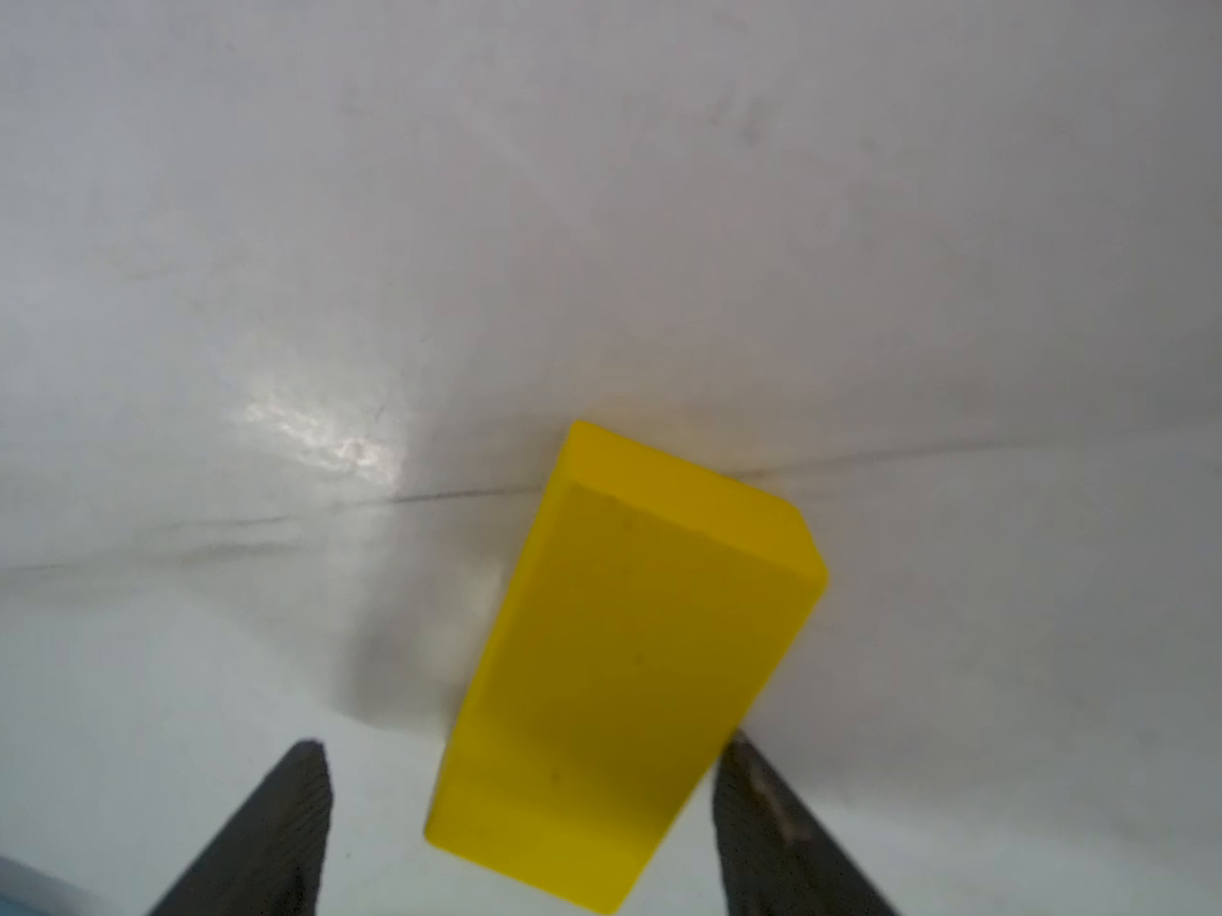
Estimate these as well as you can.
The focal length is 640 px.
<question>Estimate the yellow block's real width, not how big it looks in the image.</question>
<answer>That'd be about 3.2 centimeters.</answer>
